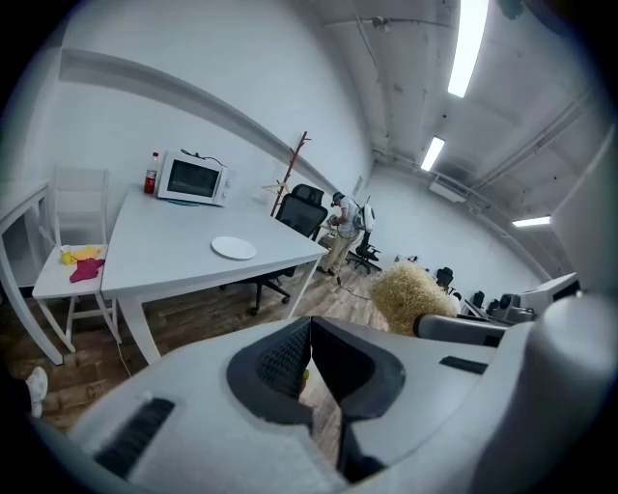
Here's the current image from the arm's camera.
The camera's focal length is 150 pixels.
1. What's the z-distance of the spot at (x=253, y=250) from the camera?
50.1 centimetres.
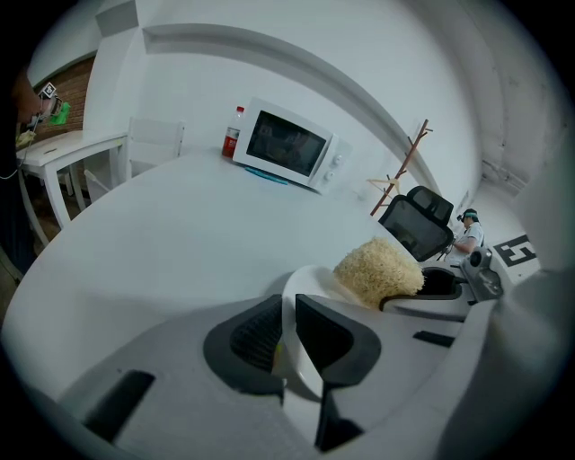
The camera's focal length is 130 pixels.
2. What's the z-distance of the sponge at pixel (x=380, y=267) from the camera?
11.7 centimetres.
